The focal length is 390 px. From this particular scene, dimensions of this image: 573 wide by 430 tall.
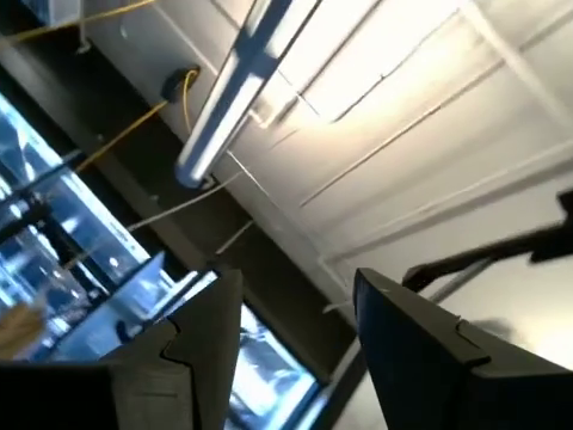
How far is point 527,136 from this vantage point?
1.70m

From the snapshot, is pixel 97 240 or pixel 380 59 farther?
pixel 97 240

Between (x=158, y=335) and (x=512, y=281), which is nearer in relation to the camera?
(x=158, y=335)

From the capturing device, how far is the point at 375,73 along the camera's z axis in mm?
1824

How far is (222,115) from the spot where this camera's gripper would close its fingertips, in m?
1.70

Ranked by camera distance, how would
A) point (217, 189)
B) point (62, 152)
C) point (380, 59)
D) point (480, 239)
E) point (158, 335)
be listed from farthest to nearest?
point (217, 189) > point (62, 152) > point (480, 239) > point (380, 59) > point (158, 335)

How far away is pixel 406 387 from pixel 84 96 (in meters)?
2.94

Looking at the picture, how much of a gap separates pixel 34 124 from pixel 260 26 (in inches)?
74.18

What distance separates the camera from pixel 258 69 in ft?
4.79

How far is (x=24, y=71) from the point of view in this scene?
2371mm

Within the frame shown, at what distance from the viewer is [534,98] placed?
5.224 ft

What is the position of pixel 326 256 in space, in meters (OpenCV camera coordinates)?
(0.279, 0.296, 2.811)

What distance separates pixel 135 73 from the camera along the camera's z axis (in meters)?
2.60

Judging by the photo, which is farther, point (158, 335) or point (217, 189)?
point (217, 189)

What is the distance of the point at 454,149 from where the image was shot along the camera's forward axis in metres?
1.88

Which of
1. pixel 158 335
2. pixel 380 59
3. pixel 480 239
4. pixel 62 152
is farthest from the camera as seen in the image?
pixel 62 152

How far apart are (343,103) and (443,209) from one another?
0.76 metres

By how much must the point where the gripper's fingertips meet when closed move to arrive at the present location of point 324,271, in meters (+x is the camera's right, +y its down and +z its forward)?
(0.271, 0.402, 2.796)

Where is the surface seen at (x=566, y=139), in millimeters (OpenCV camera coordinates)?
(1107, -301, 1628)

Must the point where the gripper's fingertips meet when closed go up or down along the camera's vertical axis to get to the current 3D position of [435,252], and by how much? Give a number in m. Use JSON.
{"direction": "down", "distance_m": 0.198}

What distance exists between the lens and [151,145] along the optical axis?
2683 millimetres

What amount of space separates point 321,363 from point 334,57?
215.2 centimetres

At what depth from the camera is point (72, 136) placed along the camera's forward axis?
7.979 feet

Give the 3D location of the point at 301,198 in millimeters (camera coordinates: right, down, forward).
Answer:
(92, -106, 2587)

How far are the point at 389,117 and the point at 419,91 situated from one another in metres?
0.19

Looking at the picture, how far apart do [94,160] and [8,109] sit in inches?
24.08

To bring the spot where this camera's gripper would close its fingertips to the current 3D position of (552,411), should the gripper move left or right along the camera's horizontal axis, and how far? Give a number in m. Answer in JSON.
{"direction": "right", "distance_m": 0.029}
